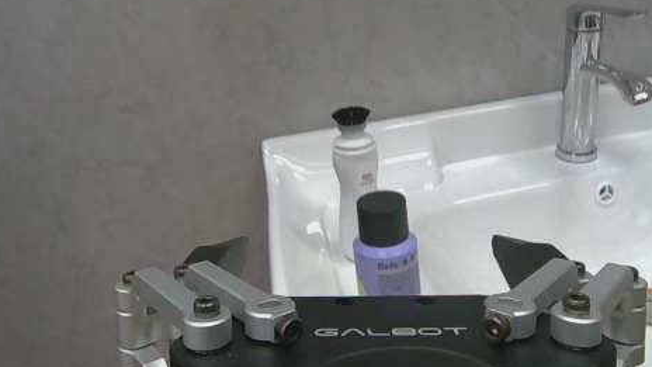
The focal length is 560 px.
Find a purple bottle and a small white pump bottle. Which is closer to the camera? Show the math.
Purple bottle: at (387, 262), depth ≈ 36.4 cm
Small white pump bottle: at (356, 155), depth ≈ 49.1 cm
Compare the depths: 36.4 < 49.1
Closer to the camera: purple bottle
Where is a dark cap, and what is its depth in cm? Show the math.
Position in the image: (384, 227)
Edge pixels: (380, 192), (385, 245)
Apparent size = √((385 − 380)² + (245 − 192)²) = 53 px
Actual size ≈ 3.6 cm
Distance from the camera = focal length × actual size / apparent size = 560 × 3.6 / 53 = 38.0 cm
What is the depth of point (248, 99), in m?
0.69
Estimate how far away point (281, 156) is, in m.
0.68
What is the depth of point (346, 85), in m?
0.71
